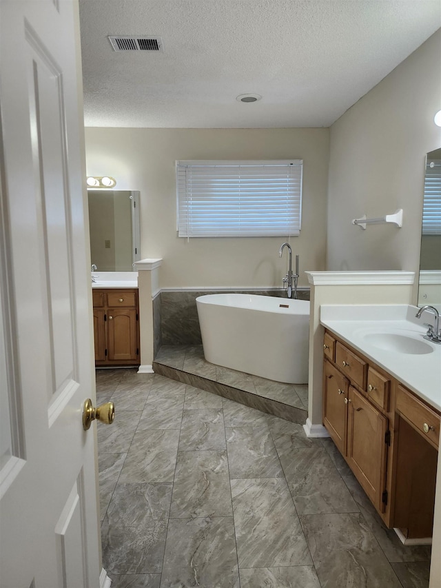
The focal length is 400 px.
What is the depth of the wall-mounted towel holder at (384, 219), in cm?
283.2
